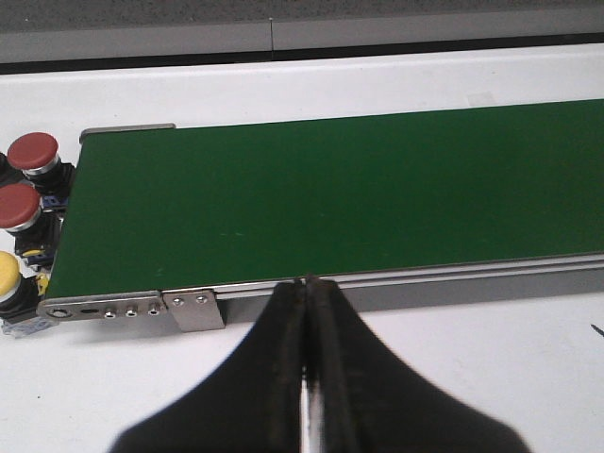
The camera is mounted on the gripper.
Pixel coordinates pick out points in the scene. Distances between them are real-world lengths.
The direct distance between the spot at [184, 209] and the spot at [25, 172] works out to 5.4 inches.
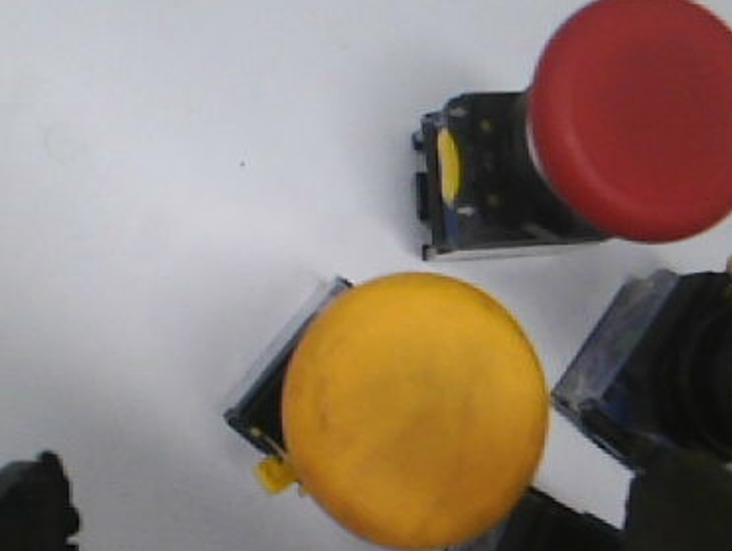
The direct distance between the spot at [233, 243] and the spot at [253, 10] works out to 2.0 inches.
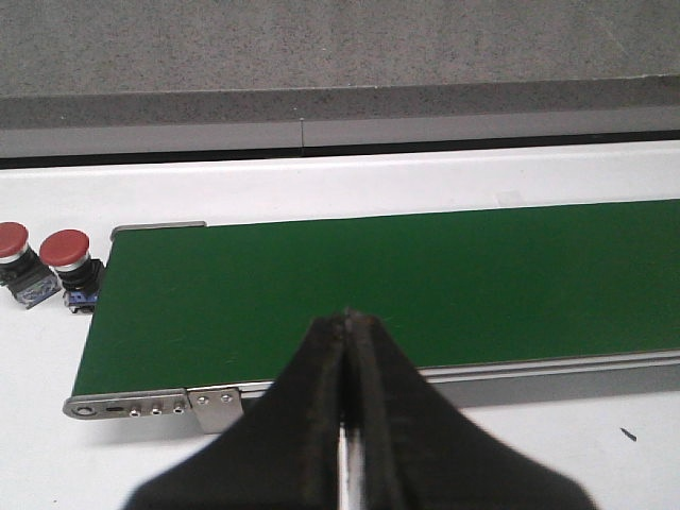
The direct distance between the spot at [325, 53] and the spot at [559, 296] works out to 14.4 inches.
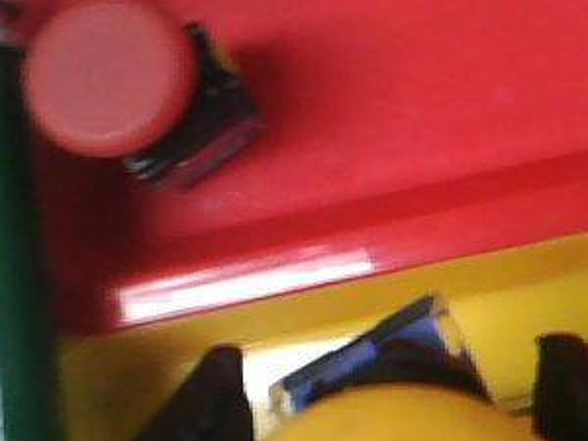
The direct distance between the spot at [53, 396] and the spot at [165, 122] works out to 2.8 inches.
